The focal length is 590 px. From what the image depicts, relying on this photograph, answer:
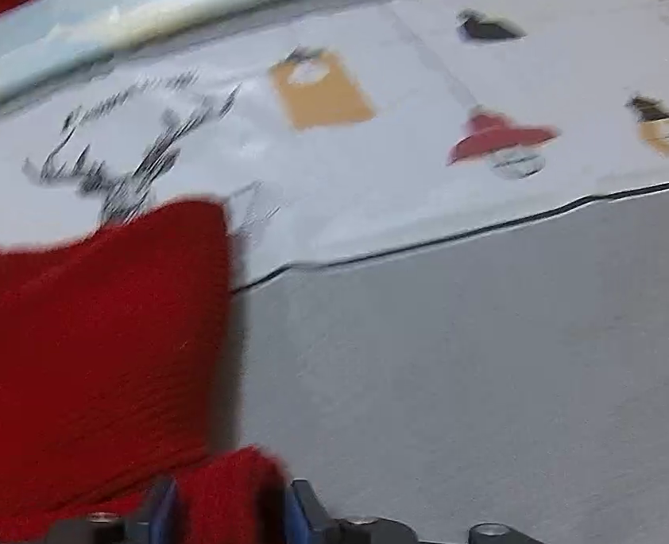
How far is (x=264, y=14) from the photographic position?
548 millimetres

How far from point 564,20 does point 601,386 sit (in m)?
0.374

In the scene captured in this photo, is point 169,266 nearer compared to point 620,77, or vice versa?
point 169,266

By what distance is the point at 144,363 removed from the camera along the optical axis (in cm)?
24.6

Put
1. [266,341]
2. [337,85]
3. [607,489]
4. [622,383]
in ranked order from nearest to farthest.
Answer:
[607,489]
[622,383]
[266,341]
[337,85]

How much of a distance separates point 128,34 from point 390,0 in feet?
0.858

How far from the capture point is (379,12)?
520mm

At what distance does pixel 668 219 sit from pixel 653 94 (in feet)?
0.469

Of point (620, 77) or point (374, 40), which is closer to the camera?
point (620, 77)

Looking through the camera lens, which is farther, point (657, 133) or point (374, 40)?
point (374, 40)

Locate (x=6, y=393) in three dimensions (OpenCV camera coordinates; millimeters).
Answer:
(-143, 51, 230)

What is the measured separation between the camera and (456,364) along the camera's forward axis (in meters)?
0.269

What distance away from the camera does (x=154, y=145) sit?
42.2 centimetres

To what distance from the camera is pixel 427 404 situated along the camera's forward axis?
0.843 feet

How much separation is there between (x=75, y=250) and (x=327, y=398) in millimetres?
166

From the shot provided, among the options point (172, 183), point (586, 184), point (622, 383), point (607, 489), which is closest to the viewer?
point (607, 489)

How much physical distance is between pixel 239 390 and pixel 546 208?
20.0cm

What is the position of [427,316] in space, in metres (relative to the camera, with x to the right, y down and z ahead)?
(0.045, 0.021, 0.289)

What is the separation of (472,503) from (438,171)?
0.204 m

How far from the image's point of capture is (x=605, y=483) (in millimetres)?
222

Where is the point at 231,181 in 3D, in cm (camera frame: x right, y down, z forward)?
(-6.5, -5.9, 37.7)

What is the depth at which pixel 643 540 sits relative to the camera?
0.666ft

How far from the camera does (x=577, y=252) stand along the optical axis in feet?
1.003
